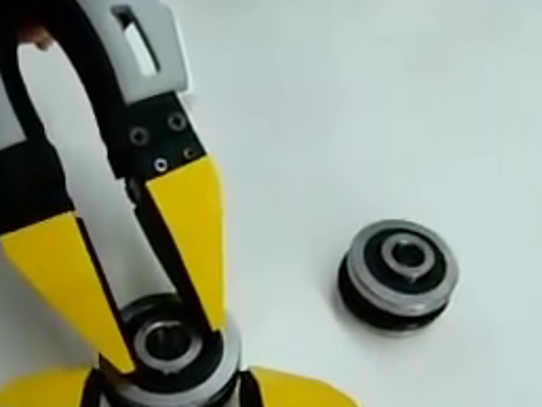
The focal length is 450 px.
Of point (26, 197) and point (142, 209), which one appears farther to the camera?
point (142, 209)

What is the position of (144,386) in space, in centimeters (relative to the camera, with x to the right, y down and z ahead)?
(-3.3, 5.2, 11.4)

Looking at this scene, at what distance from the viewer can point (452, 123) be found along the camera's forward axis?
0.882 ft

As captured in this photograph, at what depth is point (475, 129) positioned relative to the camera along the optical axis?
26.5cm

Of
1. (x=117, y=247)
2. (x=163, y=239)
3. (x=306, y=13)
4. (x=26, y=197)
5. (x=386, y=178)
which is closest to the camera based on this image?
(x=26, y=197)

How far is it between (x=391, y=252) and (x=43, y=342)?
125mm

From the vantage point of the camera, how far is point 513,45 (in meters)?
0.41

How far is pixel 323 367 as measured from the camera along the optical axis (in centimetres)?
14.1

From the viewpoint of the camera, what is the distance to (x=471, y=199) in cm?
21.2

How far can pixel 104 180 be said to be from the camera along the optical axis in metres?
0.20

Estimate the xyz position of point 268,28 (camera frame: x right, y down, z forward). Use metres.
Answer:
(0.002, -0.154, 0.378)

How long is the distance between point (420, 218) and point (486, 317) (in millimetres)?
58

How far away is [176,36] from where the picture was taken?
0.402 ft

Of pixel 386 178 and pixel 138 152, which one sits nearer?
pixel 138 152

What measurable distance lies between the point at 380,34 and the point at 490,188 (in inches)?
8.73

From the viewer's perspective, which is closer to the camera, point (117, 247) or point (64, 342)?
point (64, 342)

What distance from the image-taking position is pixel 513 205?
0.691ft

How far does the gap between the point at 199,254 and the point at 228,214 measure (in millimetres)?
71

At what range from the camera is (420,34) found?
39.5 centimetres

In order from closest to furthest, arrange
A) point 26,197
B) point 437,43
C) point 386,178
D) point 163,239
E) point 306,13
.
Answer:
point 26,197 < point 163,239 < point 386,178 < point 437,43 < point 306,13

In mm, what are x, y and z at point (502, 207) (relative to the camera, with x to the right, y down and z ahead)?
(120, 5, 209)

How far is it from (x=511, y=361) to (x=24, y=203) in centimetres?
17.1
